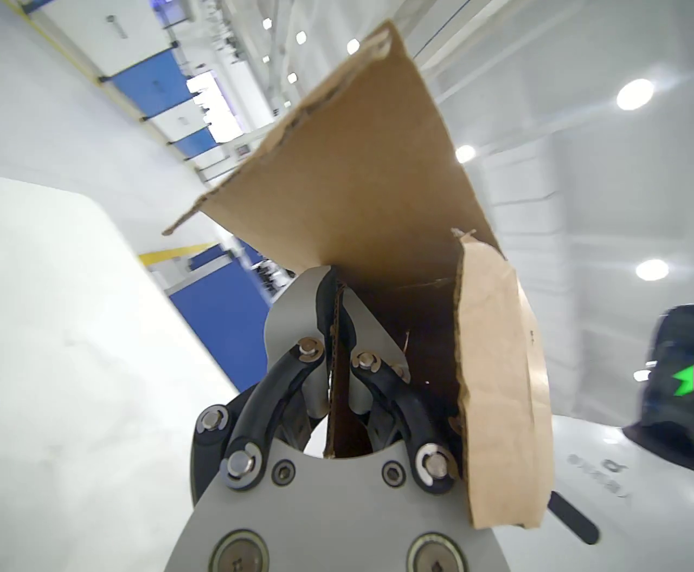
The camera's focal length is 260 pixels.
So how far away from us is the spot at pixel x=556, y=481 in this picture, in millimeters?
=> 304 millimeters
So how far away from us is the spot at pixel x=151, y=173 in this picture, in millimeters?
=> 3216 millimeters
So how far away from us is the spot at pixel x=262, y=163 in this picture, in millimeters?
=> 83 millimeters
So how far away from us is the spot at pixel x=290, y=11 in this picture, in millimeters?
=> 4203 millimeters
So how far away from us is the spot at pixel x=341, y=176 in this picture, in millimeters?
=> 83 millimeters
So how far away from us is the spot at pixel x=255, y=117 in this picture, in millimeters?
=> 5875 millimeters
